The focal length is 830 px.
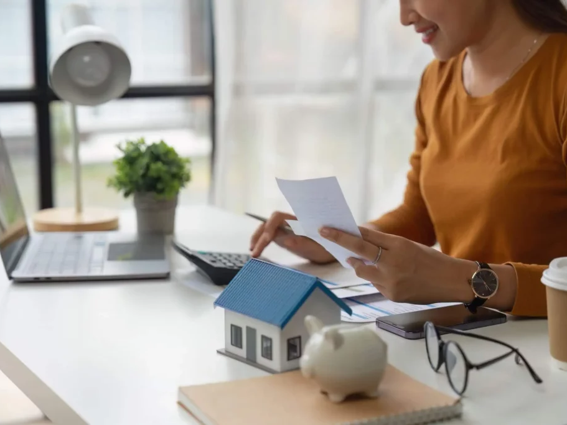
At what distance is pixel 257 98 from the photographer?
115 inches

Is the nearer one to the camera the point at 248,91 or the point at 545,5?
the point at 545,5

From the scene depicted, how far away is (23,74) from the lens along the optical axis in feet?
9.29

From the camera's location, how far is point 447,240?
5.52ft

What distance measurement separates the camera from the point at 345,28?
299 centimetres

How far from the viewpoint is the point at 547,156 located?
1436 mm

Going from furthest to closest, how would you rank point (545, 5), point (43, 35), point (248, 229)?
point (43, 35) → point (248, 229) → point (545, 5)

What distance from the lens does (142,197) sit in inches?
71.0

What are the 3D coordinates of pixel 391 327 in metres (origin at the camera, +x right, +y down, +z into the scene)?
(0.15, 0.16, 1.15)

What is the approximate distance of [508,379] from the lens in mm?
973

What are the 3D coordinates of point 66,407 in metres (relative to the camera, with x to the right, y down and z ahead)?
(-0.24, 0.22, 0.92)

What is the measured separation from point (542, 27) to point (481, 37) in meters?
0.11

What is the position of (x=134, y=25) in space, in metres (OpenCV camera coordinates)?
(-0.53, -0.67, 2.95)

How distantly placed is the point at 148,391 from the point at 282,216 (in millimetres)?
655

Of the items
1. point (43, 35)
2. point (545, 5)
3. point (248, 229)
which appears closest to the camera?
point (545, 5)

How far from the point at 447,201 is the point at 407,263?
0.47 m

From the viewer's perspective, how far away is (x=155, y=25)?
3.01m

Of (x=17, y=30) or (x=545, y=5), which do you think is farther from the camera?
(x=17, y=30)

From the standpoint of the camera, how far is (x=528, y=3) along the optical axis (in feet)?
4.98

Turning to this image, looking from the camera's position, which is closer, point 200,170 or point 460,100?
point 460,100

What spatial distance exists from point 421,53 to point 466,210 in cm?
160

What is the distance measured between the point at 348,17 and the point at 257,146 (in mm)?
571

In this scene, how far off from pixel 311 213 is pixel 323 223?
25 mm
